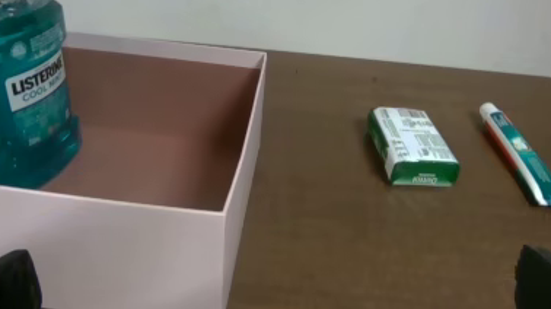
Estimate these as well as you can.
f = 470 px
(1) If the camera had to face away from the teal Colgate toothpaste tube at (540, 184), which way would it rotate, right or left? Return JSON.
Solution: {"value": "left"}
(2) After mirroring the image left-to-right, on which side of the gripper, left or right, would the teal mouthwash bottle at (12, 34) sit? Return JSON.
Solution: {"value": "right"}
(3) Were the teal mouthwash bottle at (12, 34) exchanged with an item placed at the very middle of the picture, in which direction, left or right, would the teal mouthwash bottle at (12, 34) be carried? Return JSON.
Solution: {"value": "right"}
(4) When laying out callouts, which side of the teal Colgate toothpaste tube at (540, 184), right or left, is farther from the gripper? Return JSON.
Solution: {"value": "right"}
